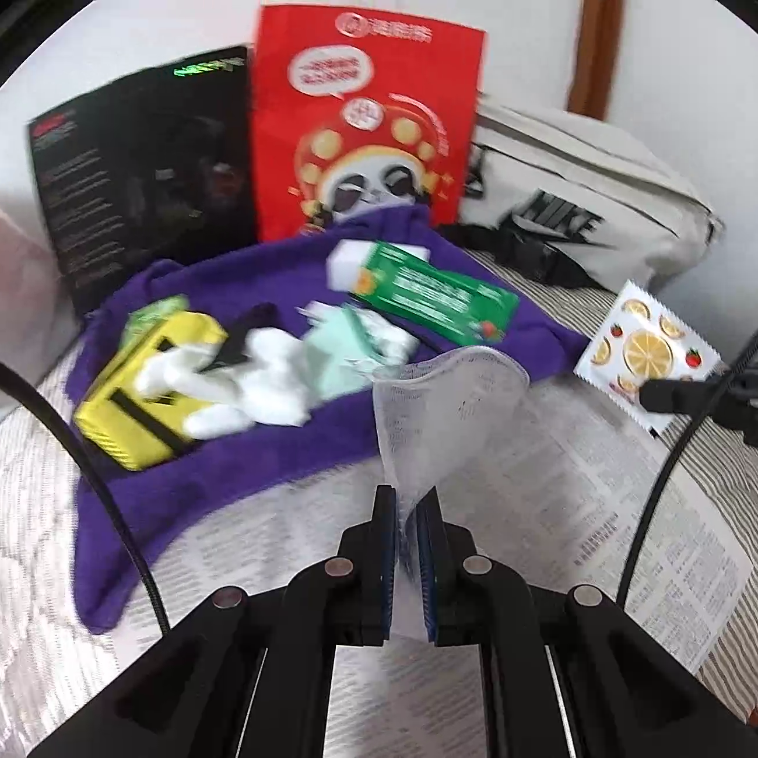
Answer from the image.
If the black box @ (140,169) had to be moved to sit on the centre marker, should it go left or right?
Right.

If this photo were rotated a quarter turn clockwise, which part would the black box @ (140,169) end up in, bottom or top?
Top.

